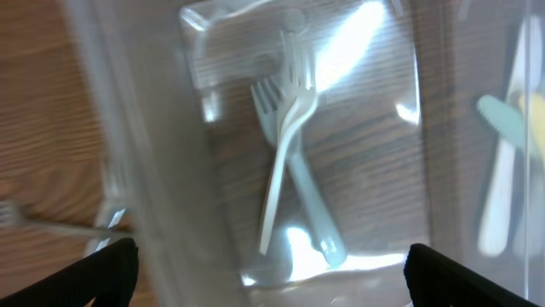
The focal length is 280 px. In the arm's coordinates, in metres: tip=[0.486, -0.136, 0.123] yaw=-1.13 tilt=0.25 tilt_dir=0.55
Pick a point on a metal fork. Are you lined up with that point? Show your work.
Metal fork: at (267, 92)
Spot straight below the gripper: (277, 164)
Error right in the image ≈ -0.008 m
Error up in the image ≈ 0.056 m
Image right, in the arm's axes = (cos(yaw), sin(yaw)) = (cos(-1.13), sin(-1.13)) = (0.427, -0.904)
Image up, in the arm's axes = (-sin(yaw), cos(yaw)) = (0.904, 0.427)
Move = error right × image right + error up × image up = -0.008 × (0.427, -0.904) + 0.056 × (0.904, 0.427) = (0.047, 0.031) m
Goal = tip + move = (0.486, -0.136) + (0.047, 0.031) = (0.533, -0.105) m
Length of the move = √(0.047² + 0.031²) = 0.056 m
Lined up (within 0.02 m)? 0.056 ≥ 0.02, so no
